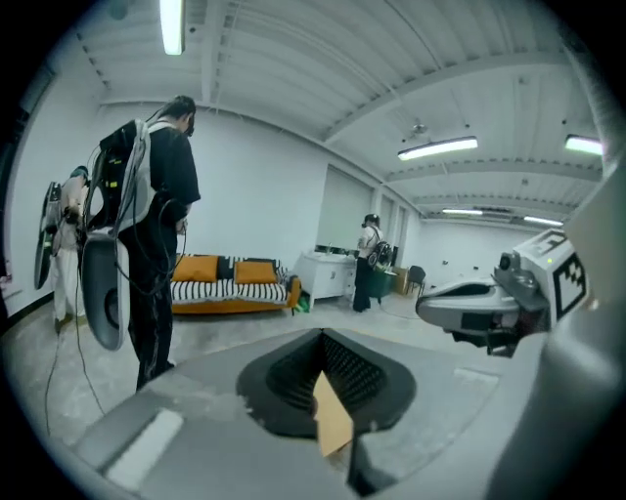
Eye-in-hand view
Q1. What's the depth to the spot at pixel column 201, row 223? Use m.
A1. About 1.53 m.

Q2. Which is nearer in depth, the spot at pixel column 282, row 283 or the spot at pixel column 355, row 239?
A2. The nearer one is the spot at pixel column 282, row 283.

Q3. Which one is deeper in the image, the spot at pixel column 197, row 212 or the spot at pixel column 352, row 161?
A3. I'd go with the spot at pixel column 352, row 161.

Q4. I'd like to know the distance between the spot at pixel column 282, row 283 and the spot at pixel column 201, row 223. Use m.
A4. approx 1.27 m

